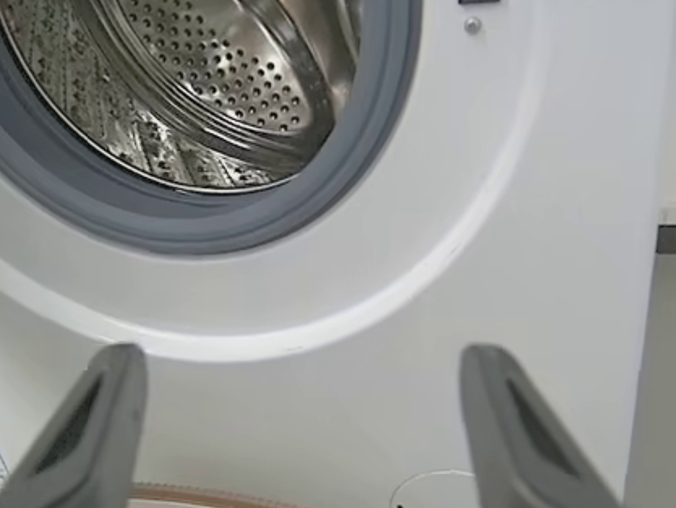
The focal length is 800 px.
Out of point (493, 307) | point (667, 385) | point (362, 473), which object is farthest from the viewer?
point (667, 385)

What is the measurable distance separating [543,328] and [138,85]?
23.21 inches

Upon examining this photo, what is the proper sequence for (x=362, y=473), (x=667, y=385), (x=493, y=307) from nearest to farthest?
(x=493, y=307)
(x=362, y=473)
(x=667, y=385)

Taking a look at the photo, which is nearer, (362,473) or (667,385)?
(362,473)

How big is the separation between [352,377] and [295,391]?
0.157ft

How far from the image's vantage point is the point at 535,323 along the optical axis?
508 millimetres

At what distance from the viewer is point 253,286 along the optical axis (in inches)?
22.36

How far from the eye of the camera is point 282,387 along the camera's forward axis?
58.4 centimetres

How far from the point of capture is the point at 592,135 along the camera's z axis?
442mm

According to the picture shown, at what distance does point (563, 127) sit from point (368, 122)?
0.369 ft

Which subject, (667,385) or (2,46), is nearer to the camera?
(2,46)

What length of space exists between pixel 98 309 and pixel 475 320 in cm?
29.0

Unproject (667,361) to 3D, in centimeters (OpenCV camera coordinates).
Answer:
(36.3, 11.9, 89.8)

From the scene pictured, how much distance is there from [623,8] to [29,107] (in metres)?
0.410

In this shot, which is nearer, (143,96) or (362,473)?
(362,473)

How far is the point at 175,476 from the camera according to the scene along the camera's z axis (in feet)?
2.177

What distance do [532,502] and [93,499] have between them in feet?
0.156

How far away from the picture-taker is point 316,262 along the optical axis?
1.795ft

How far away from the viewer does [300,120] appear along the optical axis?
89.6 centimetres

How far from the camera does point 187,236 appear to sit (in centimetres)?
56.2

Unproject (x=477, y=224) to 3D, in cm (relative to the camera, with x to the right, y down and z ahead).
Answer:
(8.2, -1.7, 48.5)

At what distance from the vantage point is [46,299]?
2.004 ft

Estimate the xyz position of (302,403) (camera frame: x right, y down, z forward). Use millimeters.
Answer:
(-27, 111, 588)
